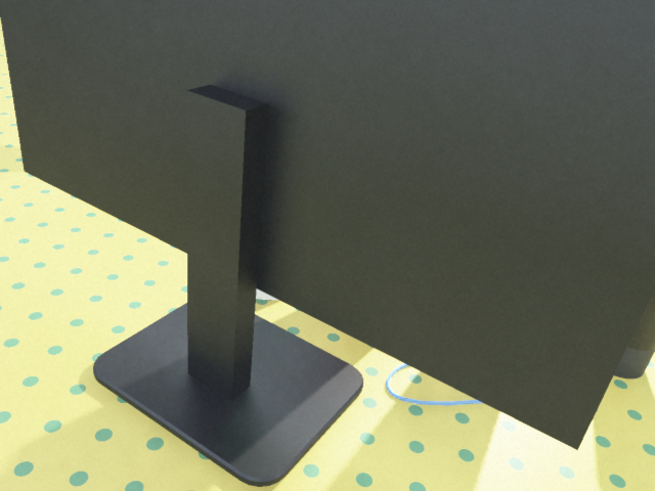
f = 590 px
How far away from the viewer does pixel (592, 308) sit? 34.5 cm
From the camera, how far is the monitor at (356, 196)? 40.9 cm
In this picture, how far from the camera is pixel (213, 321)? 50.7 cm
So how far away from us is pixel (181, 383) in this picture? 54.8 cm
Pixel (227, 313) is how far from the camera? 49.2 cm
